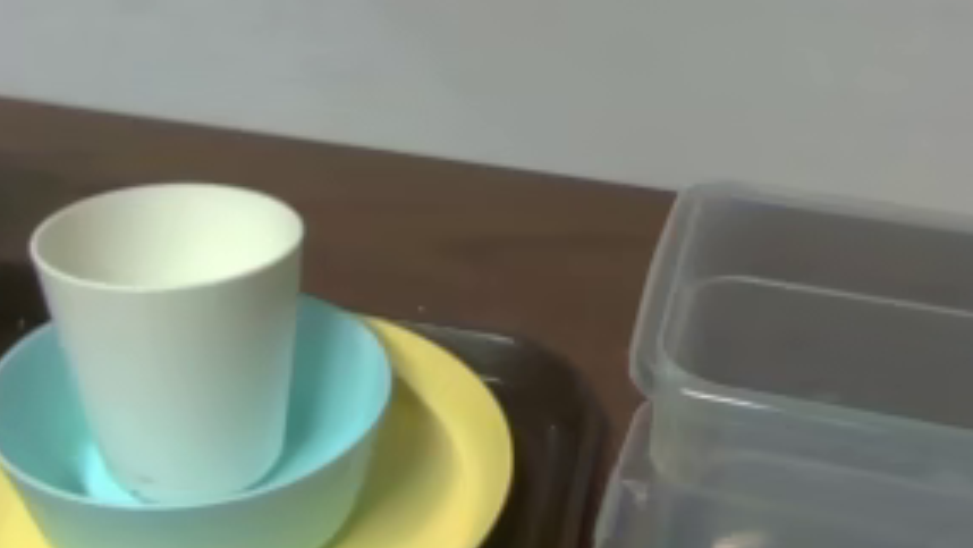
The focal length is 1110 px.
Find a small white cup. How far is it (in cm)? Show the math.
Location: (195, 297)
Endpoints: (62, 343), (290, 343)
Size in pixels = 290 - 62 = 228 px
Actual size ~ 6.2 cm
Depth = focal length * actual size / size in pixels = 1110 * 6.2 / 228 = 30.2 cm
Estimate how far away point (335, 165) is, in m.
0.603
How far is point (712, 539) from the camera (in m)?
0.286
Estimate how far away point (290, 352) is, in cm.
33.2
